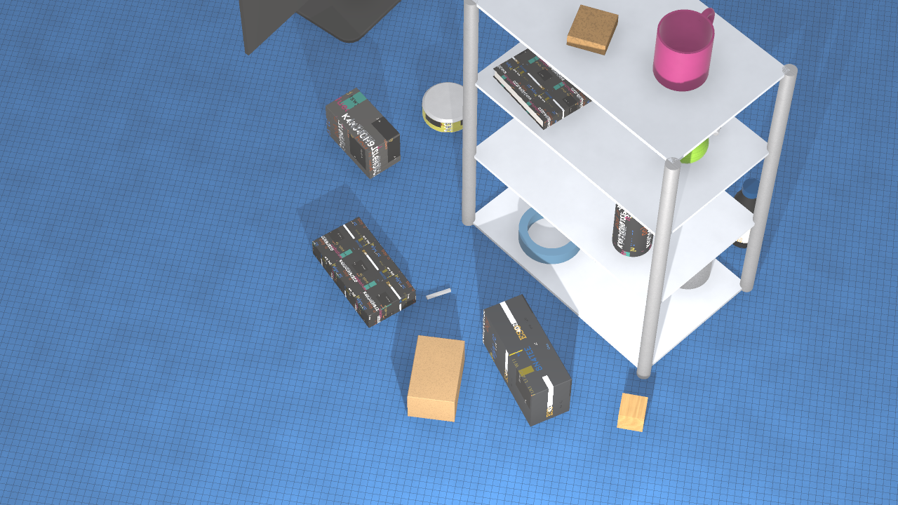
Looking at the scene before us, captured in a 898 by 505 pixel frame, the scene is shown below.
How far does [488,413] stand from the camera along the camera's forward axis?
3436mm

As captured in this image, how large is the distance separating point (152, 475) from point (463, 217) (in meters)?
0.66

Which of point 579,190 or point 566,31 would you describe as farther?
point 579,190

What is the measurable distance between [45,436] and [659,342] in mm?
951

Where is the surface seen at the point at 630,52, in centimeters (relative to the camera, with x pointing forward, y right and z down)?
(312.6, 25.1, -27.8)

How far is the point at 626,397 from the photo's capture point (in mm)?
3407

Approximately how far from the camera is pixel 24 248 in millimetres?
3604

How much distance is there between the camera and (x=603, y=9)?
3168 millimetres

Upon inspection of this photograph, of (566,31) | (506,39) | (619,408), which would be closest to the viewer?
(566,31)

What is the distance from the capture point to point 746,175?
12.088ft

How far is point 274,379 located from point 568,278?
49.2 centimetres

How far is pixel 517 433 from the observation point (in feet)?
11.21

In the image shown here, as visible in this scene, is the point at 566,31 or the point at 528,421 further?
the point at 528,421

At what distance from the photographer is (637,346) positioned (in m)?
3.50

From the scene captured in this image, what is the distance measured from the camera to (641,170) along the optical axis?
10.617 ft

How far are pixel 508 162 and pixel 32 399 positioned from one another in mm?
814

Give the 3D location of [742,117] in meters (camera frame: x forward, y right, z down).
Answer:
(3.751, 0.489, -0.225)
